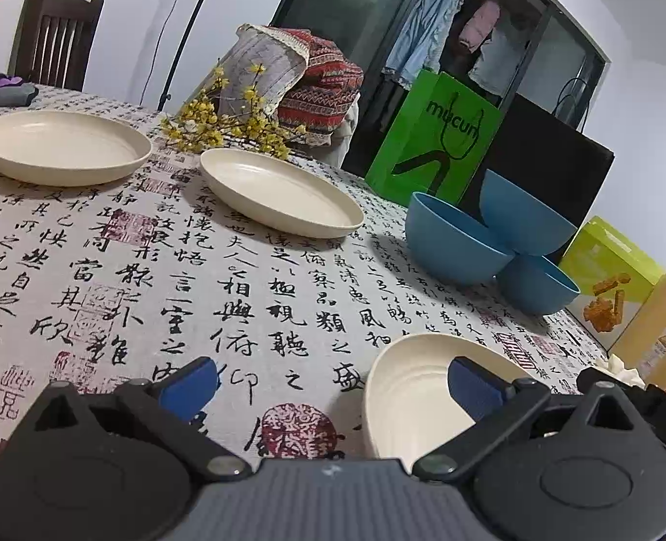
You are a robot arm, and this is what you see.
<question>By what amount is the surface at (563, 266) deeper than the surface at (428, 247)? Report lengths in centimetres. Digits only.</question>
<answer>25.9</answer>
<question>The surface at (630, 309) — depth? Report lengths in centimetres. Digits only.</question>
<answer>50.9</answer>
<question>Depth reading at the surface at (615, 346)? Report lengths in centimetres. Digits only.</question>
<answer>50.5</answer>
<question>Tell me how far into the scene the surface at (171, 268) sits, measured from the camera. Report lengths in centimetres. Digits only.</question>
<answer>23.2</answer>
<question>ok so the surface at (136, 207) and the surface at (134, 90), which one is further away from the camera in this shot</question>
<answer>surface at (134, 90)</answer>
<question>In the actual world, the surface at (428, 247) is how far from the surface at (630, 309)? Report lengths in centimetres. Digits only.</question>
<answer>47.1</answer>
